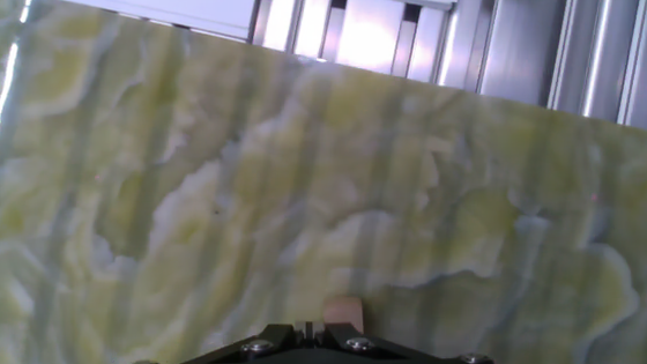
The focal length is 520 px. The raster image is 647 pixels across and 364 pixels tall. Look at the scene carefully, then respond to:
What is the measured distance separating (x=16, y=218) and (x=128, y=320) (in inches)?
3.13

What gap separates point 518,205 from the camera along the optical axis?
27.9cm

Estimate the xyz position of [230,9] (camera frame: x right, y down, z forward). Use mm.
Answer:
(-50, -92, 281)

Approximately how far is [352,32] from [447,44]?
0.05 m

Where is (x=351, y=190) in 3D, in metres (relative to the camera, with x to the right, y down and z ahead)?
(0.015, 0.004, 0.278)

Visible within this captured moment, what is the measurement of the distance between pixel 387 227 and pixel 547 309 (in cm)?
9.4

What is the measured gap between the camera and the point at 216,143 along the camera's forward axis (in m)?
0.28

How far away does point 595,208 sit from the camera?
0.28 metres

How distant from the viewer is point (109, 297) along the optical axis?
273mm

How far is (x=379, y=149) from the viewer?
0.28 meters

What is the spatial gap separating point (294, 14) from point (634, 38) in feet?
0.61

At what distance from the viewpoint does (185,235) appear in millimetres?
276

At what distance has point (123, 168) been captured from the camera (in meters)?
0.28

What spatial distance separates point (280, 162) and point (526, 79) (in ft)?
0.46

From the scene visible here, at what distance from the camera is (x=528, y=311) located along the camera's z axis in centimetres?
27.7

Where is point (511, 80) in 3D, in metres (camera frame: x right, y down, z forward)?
(0.101, -0.055, 0.284)

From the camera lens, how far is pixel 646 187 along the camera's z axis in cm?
28.1

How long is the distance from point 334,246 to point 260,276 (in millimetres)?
42
